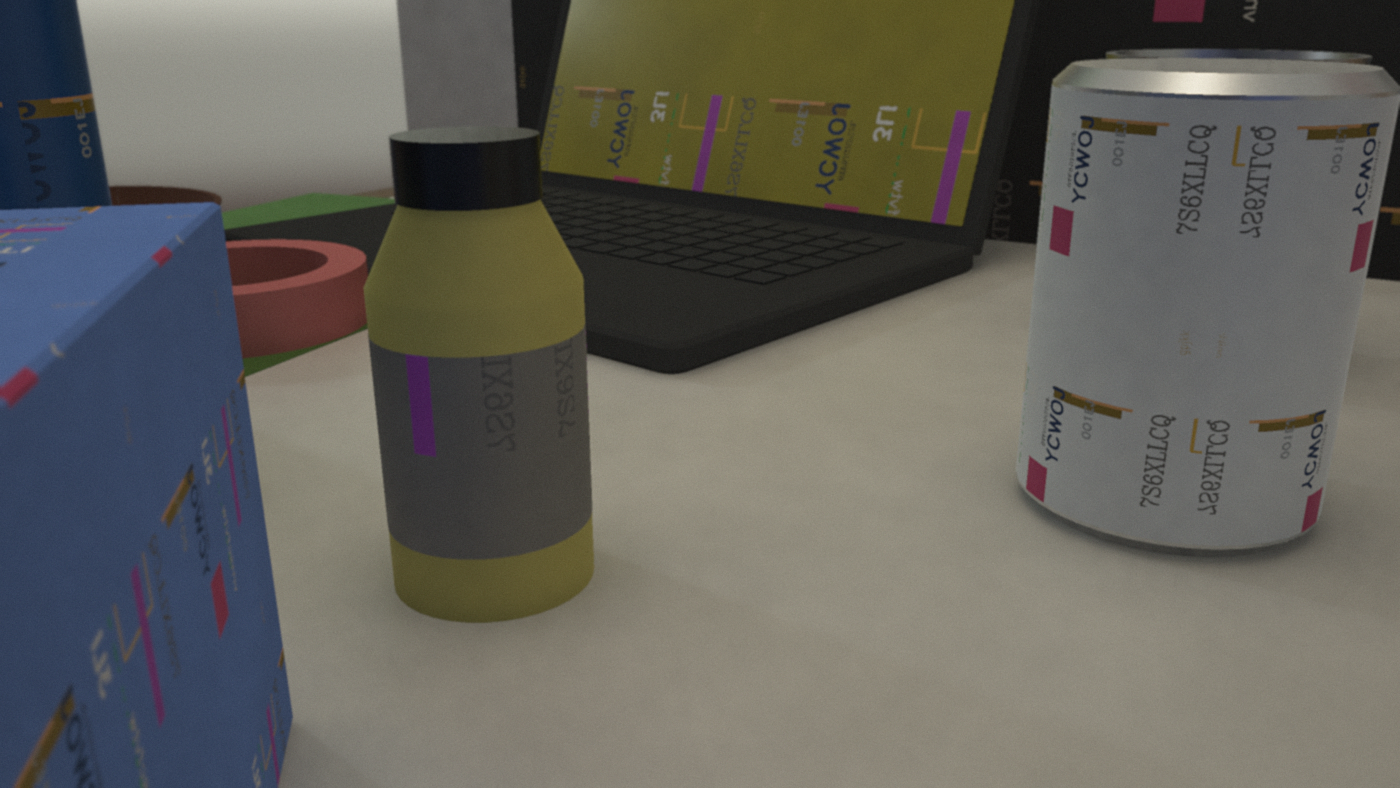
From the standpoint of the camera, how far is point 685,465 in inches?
12.74

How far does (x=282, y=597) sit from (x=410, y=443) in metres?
0.05

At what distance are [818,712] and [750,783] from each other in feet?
0.08

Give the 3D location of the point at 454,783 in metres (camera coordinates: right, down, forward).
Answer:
(-0.041, 0.066, 0.193)

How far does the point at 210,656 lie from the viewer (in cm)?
15.2

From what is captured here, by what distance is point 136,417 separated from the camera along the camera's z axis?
0.13 meters

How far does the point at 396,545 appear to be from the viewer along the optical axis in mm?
246

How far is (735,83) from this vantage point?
2.110ft

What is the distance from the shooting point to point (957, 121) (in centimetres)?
55.6

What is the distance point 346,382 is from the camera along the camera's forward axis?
395 millimetres

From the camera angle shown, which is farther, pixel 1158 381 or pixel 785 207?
pixel 785 207

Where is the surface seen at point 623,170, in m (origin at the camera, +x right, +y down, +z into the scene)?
(-0.046, -0.136, 0.692)

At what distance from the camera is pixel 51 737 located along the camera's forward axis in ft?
0.31

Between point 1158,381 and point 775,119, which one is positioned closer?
point 1158,381

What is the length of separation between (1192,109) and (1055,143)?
3.7 centimetres

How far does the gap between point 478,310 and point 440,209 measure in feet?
0.07

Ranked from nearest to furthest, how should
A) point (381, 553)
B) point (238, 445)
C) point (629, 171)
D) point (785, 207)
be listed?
point (238, 445) < point (381, 553) < point (785, 207) < point (629, 171)
